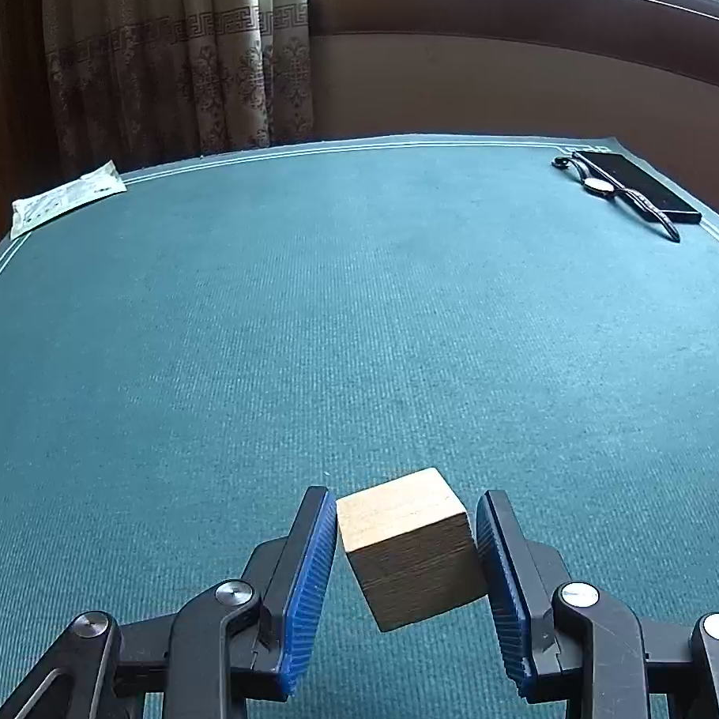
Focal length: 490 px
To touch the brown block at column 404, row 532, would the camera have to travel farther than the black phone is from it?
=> no
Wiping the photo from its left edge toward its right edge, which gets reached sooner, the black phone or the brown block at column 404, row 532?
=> the brown block
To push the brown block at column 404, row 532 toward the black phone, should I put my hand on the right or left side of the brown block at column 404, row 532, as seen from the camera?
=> left
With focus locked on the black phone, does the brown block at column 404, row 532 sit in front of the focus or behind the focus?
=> in front of the focus
